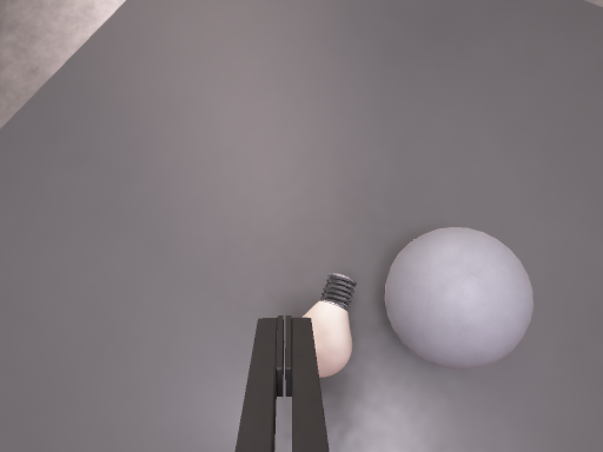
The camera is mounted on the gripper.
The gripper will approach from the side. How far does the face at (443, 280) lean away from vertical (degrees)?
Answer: ~67 deg
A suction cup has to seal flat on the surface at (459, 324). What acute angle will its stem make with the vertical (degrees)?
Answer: ~35 deg
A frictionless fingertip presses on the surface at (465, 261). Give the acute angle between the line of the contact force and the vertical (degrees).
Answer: ~14 deg
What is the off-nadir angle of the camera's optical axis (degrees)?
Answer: ~21 deg
